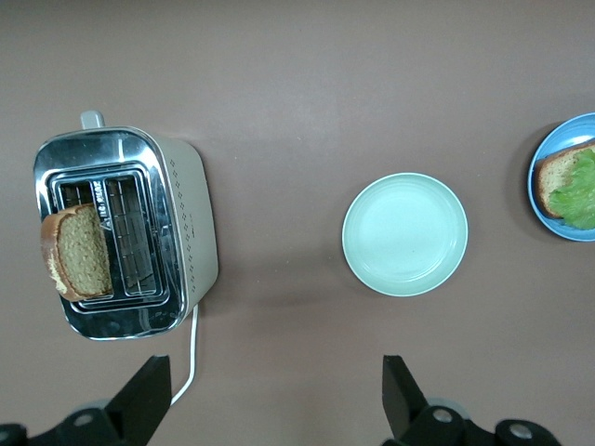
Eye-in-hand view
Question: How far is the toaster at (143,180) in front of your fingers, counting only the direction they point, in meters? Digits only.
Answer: 0.247

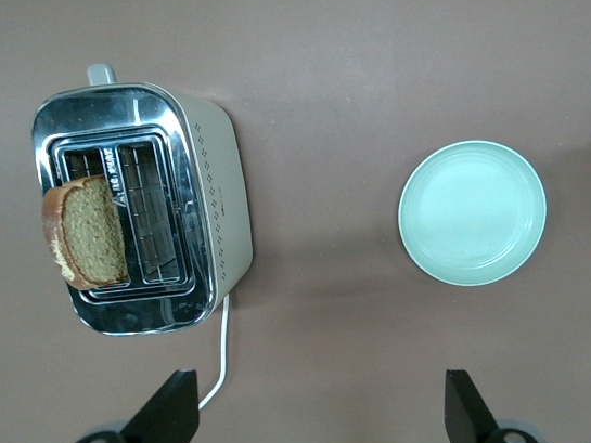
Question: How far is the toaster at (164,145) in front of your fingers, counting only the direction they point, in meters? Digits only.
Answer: 0.241

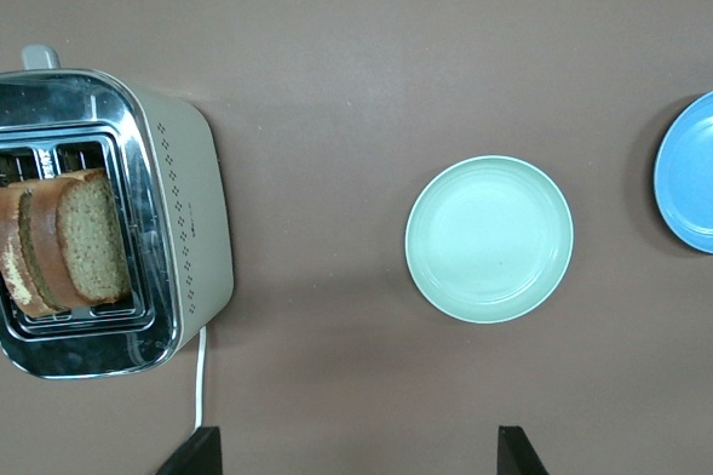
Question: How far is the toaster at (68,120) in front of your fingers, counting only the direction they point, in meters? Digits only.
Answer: 0.203

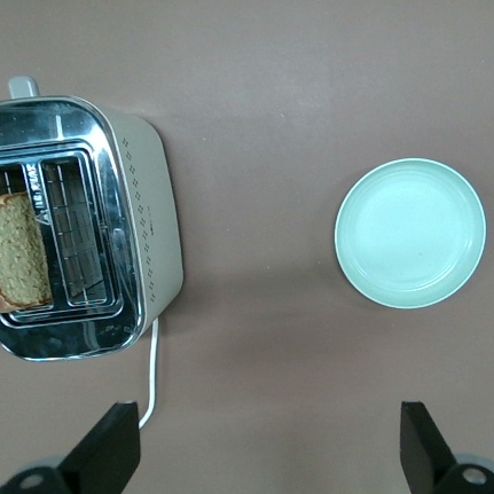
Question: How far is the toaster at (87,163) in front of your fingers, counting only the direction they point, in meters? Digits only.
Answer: 0.247

